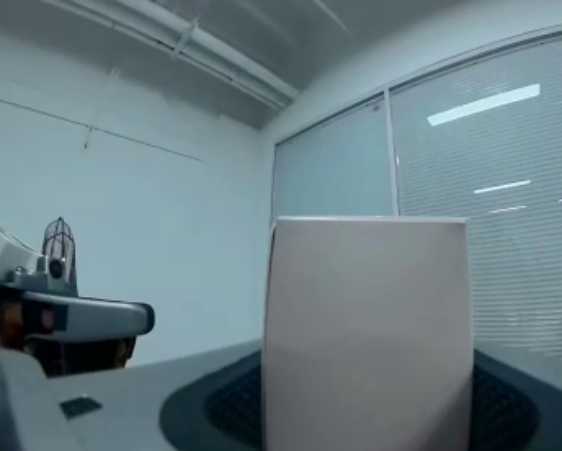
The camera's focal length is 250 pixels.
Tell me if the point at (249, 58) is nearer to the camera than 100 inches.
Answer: Yes.
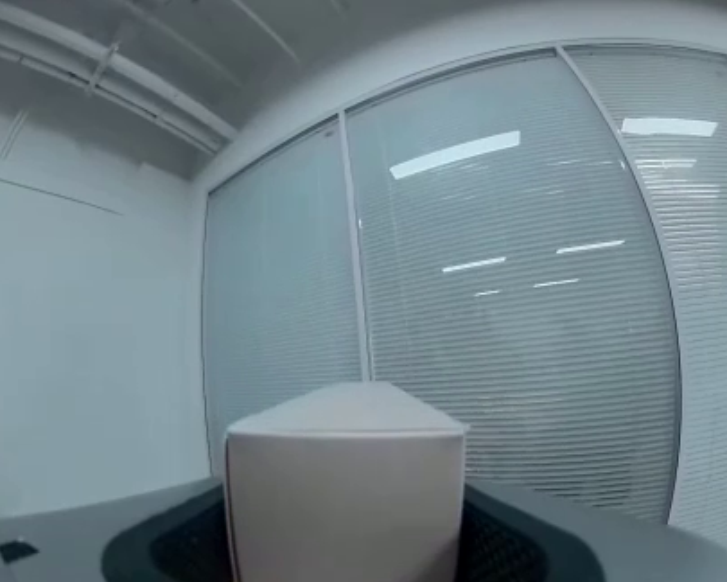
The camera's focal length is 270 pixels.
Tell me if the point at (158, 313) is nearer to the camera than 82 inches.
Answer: Yes.
